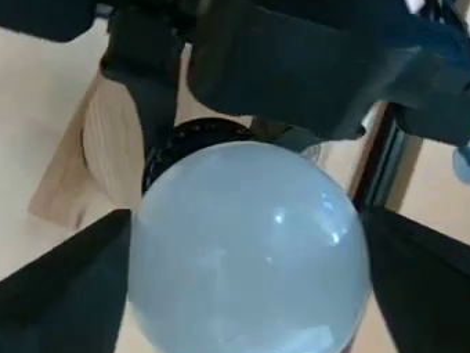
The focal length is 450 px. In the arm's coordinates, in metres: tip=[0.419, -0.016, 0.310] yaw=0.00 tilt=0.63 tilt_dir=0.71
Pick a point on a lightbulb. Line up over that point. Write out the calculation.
Lightbulb: at (249, 266)
Going straight down, the gripper lands at: (259, 228)
Offset right in the picture ≈ -0.010 m
Offset up in the picture ≈ -0.006 m
Picture right, in the arm's axes = (cos(yaw), sin(yaw)) = (cos(0.00), sin(0.00)) = (1.000, 0.000)
Picture up, in the arm's axes = (-sin(yaw), cos(yaw)) = (0.000, 1.000)
Move = offset right * picture right + offset up * picture up = -0.010 * (1.000, 0.000) + (-0.006) * (0.000, 1.000) = (-0.010, -0.006) m
Goal = tip + move = (0.419, -0.016) + (-0.010, -0.006) = (0.409, -0.022) m
Length of the move = sqrt((-0.010)^2 + (-0.006)^2) = 0.012 m
Already lined up (within 0.02 m)? 0.012 < 0.02, so yes
